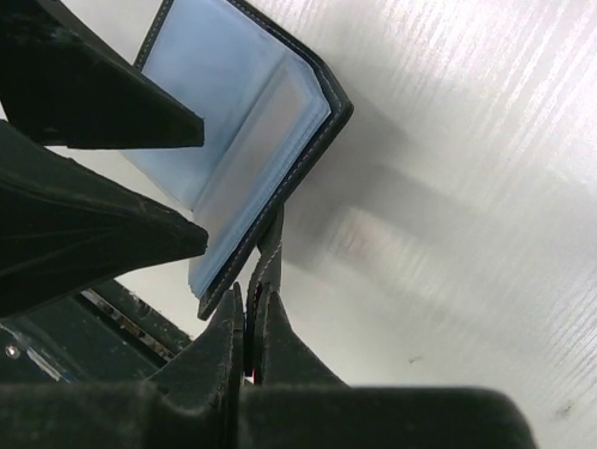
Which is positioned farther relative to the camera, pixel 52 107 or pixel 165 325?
pixel 165 325

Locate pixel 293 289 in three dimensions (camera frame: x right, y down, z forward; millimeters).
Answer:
(-3, 33, 238)

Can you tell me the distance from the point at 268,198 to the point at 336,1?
98 millimetres

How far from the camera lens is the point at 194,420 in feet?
0.136

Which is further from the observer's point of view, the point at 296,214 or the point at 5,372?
the point at 5,372

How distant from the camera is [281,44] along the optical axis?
212 mm

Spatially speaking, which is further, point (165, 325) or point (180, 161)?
point (165, 325)

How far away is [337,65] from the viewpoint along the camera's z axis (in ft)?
0.685

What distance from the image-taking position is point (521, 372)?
0.660 ft

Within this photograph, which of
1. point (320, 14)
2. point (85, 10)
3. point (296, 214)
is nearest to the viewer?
point (320, 14)

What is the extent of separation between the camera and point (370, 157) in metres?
0.210

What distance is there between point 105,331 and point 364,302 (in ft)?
0.592

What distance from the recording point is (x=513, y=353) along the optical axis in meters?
0.201

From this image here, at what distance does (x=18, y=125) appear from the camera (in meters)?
0.181

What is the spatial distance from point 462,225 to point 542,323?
0.051m

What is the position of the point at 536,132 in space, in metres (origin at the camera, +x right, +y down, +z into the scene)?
(0.090, -0.035, 0.183)

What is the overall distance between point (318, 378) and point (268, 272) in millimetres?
67

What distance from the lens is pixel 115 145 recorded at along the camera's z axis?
20.1cm

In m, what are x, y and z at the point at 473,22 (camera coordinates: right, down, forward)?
(0.067, -0.078, 0.185)

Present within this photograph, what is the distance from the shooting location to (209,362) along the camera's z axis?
0.290 ft

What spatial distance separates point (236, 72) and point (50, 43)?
0.275 ft

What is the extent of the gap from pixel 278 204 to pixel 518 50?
0.355ft

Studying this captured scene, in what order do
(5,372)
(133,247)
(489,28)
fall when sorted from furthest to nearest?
(5,372)
(489,28)
(133,247)
